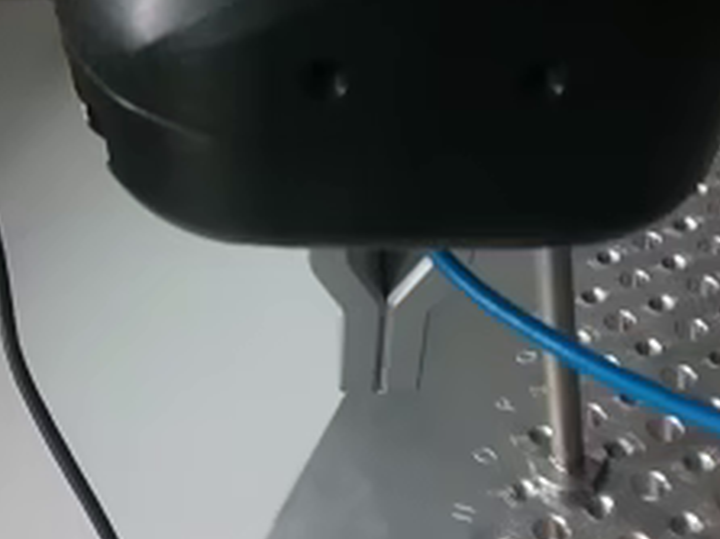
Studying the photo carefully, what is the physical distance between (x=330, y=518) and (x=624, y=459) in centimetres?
7.9

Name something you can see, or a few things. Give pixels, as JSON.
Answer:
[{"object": "blue cable", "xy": [711, 421]}, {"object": "loose black wire", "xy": [1, 308]}]

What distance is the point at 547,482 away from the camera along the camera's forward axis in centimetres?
25.8

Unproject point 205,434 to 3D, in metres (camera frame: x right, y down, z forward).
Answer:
(-0.207, 0.220, 1.291)

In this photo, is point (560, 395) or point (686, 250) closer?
point (560, 395)

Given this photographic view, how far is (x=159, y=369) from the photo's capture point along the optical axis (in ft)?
4.626

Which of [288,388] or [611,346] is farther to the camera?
[288,388]

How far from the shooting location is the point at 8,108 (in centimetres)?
221.9

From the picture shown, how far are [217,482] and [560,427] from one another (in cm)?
102.2

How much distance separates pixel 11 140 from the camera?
2089 mm

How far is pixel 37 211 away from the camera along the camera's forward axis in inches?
72.42

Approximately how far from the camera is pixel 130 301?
1.552 meters

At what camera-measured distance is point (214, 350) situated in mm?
1424

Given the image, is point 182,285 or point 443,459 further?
point 182,285

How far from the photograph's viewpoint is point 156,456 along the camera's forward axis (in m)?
1.272

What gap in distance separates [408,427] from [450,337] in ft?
0.130

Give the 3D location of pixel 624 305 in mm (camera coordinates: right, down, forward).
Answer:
(81, 11, 307)

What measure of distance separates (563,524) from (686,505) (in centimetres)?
3.0
